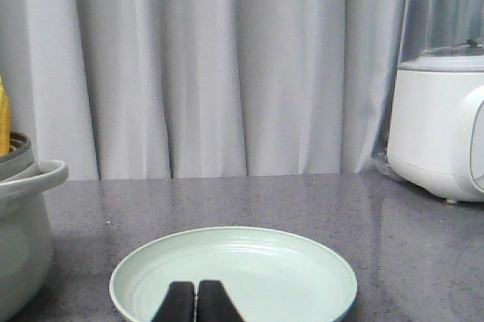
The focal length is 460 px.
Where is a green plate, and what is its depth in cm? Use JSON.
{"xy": [271, 271], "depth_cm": 41.6}
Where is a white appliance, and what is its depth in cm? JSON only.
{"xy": [441, 122], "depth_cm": 55.9}
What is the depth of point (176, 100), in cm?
74.8
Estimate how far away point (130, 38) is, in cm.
71.1
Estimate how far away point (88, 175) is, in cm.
78.0
